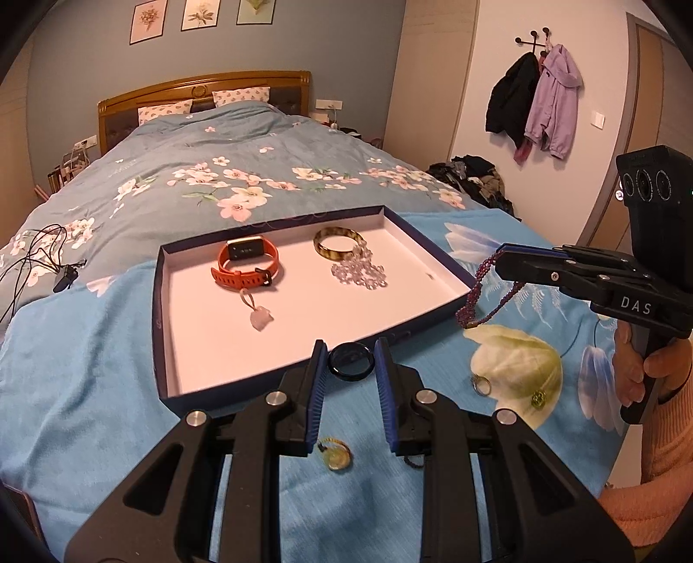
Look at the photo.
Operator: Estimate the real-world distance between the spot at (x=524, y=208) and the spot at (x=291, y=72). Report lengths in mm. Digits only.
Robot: 2017
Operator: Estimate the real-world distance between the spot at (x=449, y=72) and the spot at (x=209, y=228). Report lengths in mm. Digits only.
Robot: 2128
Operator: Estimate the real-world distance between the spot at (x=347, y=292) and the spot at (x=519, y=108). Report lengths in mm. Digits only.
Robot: 1601
